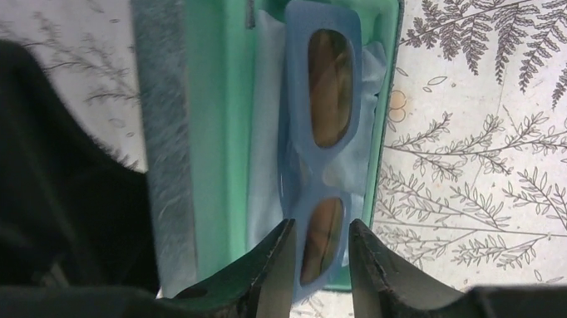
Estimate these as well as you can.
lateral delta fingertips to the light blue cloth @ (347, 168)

right 0.5 in

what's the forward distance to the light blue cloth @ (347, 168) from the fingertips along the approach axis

1.5 in

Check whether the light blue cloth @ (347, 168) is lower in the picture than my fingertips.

no

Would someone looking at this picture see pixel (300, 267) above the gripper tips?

no

